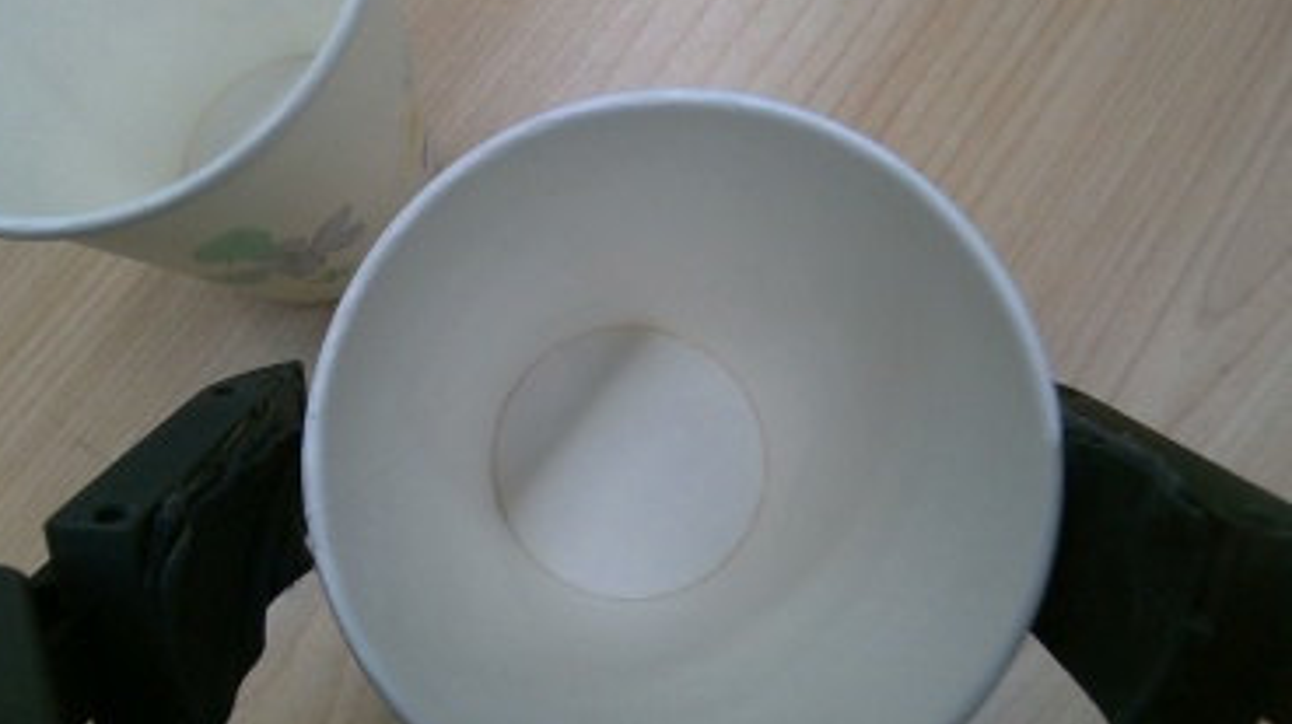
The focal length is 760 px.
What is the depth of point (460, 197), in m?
0.076
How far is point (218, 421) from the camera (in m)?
0.079
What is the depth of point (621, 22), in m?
0.162
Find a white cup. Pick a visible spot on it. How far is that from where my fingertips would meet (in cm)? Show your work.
Where the fingertips would meet: pixel (614, 442), depth ≈ 11.4 cm
White cup: pixel (681, 456), depth ≈ 15.1 cm
Ahead = object depth - fingertip depth = 15.1 - 11.4 = 3.7 cm
Right of the fingertips ≈ 1.6 cm
Down from the fingertips ≈ 0.5 cm
Straight-line distance = √(ahead² + right² + down²) = √(3.7² + 1.6² + 0.5²) = 4.1 cm
